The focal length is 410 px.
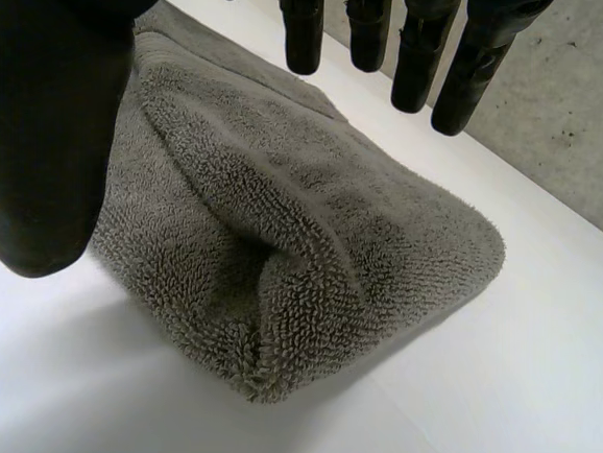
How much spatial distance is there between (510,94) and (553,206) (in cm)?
17.4

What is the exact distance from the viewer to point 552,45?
0.557 meters

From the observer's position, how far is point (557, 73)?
22.11 inches

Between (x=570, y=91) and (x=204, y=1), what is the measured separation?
516 mm

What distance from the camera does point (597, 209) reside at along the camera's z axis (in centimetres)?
56.9

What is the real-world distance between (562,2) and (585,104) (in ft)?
0.449

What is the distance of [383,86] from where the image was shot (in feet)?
2.095

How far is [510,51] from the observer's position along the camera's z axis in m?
0.588

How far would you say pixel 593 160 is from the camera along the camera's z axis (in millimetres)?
560

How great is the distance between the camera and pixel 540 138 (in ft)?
1.937

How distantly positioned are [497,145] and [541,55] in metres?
0.132

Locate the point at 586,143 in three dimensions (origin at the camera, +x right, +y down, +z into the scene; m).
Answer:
(0.384, -0.112, 0.560)

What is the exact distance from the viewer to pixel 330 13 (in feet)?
2.433

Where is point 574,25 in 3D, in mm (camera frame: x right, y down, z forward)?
(356, -262, 539)
